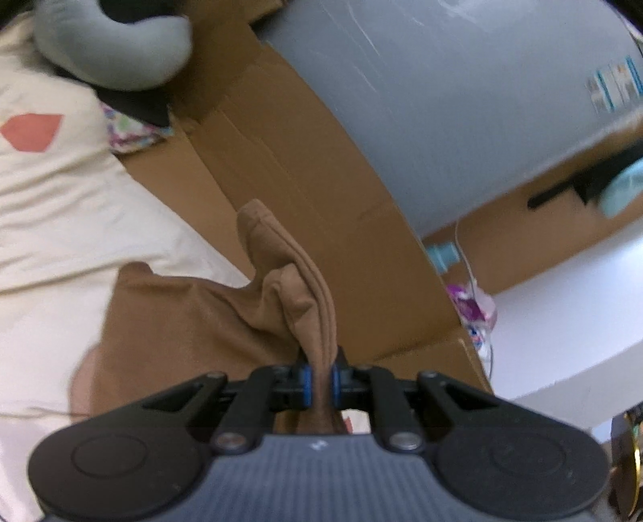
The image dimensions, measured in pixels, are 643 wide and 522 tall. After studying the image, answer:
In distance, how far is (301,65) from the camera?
344mm

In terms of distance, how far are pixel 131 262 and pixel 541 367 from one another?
2.177 feet

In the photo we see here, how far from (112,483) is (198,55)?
0.525 meters

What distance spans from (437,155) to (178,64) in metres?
0.387

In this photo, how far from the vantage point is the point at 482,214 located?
58.5 cm

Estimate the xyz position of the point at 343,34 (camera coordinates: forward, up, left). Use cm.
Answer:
(30.4, 35.1, -3.6)

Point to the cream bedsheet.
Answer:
(60, 225)

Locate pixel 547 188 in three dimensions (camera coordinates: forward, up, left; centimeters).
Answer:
(48.5, 21.4, -51.4)

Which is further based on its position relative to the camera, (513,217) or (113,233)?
(513,217)

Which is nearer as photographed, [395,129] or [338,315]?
[395,129]

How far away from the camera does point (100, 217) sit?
24.8 cm

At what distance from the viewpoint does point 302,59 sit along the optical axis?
0.339 meters

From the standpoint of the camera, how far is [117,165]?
288 mm

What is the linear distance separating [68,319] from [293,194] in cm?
33.5

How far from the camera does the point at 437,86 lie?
1.006ft

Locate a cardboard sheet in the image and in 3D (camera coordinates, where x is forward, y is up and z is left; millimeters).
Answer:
(322, 169), at (385, 157, -6)

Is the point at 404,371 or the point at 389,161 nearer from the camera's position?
the point at 389,161

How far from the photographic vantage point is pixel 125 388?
0.645 ft

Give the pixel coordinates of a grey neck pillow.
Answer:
(109,44)

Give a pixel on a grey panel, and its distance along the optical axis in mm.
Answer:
[462,100], 306 mm

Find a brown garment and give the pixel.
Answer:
[189,321]

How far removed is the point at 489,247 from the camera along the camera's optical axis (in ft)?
2.017
